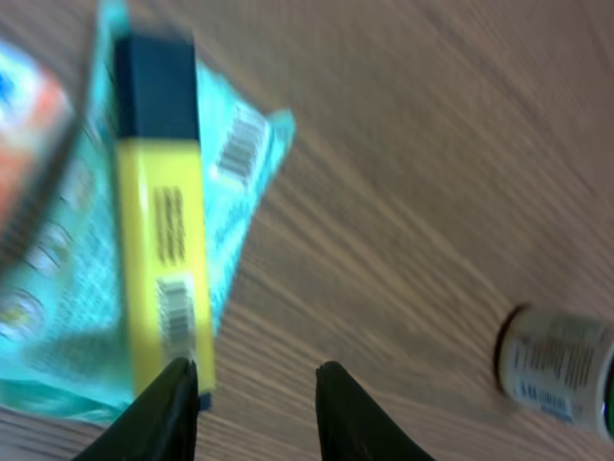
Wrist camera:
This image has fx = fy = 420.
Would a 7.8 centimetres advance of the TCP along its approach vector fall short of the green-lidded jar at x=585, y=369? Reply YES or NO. YES
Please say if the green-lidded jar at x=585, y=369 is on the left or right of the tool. right
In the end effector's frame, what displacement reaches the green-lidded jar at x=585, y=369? right by 18.0 centimetres; down by 9.5 centimetres; forward by 10.5 centimetres
